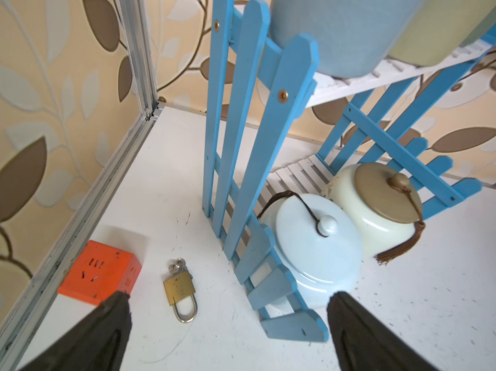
Left/right direction to push the orange block @ (104,272) to the brass padlock: right.
Taking the orange block @ (104,272) as reference, the brown tasselled lid appears on the right side in the photo.
Vertical direction in the photo, the orange block @ (104,272) to the brown tasselled lid: up.
In this shot, the vertical image direction of the brass padlock with respect to the brown tasselled lid is down.
